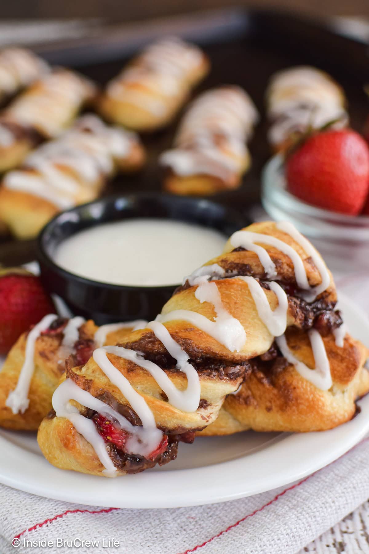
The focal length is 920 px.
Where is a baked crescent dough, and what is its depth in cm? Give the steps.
Pixel: (214, 362)
Edge pixels: (42, 450), (334, 302)
Size in pixels = √((334 − 42)² + (450 − 302)²) = 327 px
Real size ≈ 11.1 cm
Depth = focal length × real size ÷ size in pixels = 920 × 11.1 ÷ 327 = 31.2 cm
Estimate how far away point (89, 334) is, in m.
0.344
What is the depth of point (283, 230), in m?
0.334
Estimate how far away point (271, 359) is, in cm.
33.2
